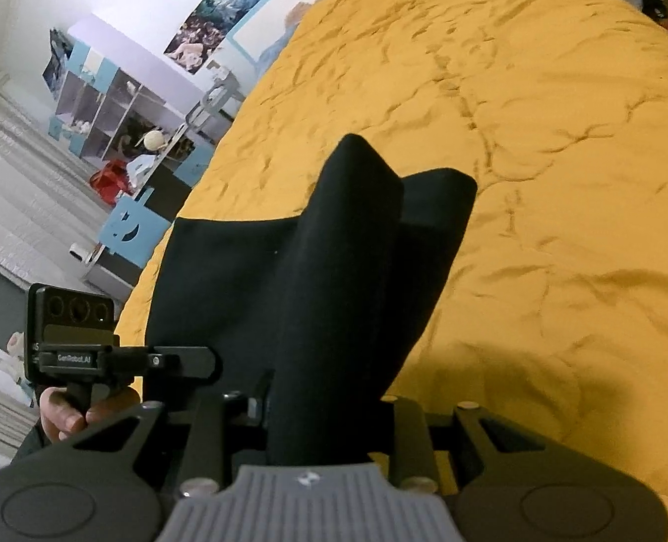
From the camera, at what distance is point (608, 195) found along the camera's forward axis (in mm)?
306

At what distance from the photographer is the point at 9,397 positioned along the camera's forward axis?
2.223 meters

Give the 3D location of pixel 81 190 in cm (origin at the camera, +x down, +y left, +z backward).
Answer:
(-88.3, 258.9, -314.4)

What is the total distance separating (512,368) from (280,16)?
2111 millimetres

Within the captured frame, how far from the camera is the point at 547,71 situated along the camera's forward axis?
490 millimetres

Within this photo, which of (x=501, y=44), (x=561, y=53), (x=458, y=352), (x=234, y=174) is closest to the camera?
(x=458, y=352)

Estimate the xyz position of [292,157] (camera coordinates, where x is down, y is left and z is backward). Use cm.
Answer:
(-34.1, 12.0, -107.5)

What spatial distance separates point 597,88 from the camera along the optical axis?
390mm

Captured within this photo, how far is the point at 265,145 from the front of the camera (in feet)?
4.436

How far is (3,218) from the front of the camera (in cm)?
247.5

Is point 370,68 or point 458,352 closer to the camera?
point 458,352

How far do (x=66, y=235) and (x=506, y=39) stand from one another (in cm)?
379.5

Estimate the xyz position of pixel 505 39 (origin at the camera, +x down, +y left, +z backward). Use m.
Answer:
(-0.512, -0.385, -0.638)

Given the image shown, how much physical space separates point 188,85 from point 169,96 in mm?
177

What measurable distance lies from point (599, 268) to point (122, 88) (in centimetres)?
276.1

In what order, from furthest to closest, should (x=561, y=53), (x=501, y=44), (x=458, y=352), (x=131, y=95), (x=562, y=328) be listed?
(x=131, y=95) → (x=501, y=44) → (x=561, y=53) → (x=458, y=352) → (x=562, y=328)

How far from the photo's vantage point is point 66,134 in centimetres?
286.8

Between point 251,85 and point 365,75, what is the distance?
4.428 ft

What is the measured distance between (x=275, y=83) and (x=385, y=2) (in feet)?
2.038

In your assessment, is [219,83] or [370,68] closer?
[370,68]

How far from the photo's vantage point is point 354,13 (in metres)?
1.304

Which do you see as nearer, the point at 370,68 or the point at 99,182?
the point at 370,68

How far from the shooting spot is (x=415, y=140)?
642 millimetres
